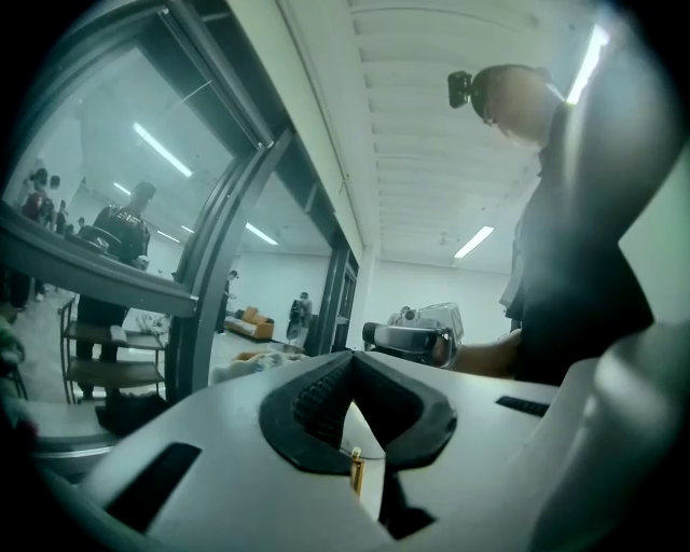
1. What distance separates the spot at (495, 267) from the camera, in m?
3.299 meters
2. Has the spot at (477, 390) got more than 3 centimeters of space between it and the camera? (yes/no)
yes
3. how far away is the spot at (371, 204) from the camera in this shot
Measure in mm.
2224 millimeters
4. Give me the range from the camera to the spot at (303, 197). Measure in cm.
137.3 centimeters
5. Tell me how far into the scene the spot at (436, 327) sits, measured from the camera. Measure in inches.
8.7 inches
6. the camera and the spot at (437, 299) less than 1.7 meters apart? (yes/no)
no
